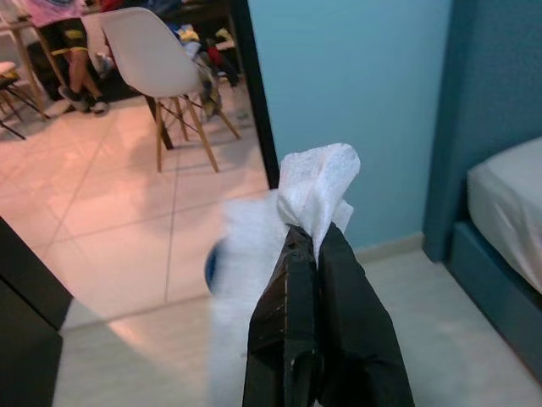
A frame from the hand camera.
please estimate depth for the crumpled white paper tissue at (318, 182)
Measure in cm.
9 centimeters
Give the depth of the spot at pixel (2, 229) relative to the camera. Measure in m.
0.94 meters
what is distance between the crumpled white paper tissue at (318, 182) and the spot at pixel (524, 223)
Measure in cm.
74 centimeters
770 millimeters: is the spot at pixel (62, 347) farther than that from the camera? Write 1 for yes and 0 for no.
1
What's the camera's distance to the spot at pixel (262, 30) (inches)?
25 inches
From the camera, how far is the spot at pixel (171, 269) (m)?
1.22 meters
